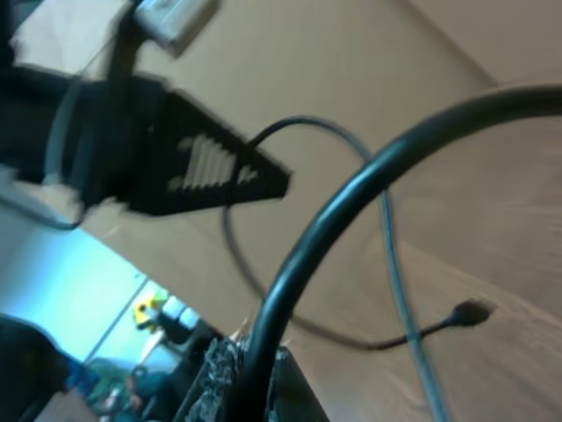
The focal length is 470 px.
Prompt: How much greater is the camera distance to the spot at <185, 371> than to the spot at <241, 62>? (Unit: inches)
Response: It's 102.3 inches deeper.

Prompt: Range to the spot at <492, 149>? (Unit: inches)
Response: Somewhere near 32.0 inches.

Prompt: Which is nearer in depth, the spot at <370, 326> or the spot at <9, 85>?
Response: The nearer one is the spot at <9, 85>.

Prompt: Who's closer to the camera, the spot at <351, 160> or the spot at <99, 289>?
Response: Looks like the spot at <351, 160>.

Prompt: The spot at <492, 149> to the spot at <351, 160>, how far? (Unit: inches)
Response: Roughly 11.2 inches in a straight line.

